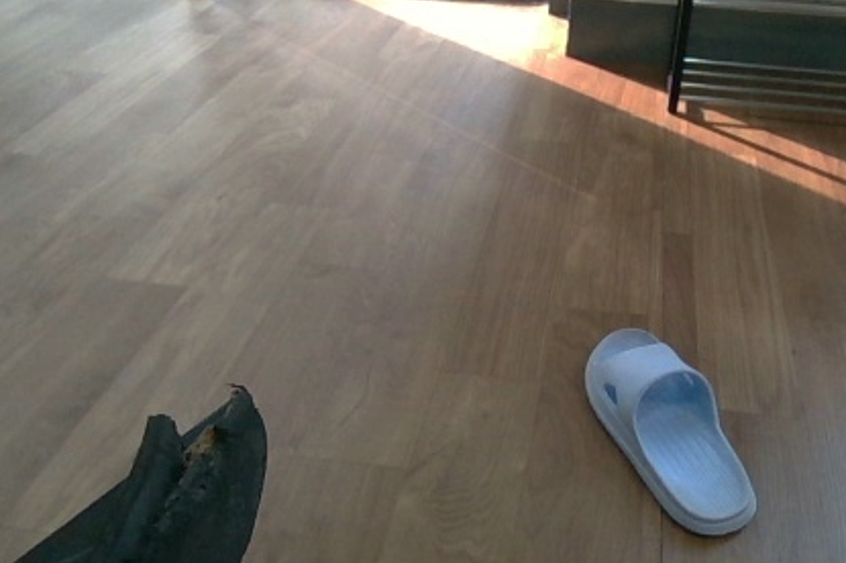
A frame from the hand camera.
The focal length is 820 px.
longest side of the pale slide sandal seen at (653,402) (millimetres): 223
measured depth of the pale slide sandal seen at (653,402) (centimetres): 76.9
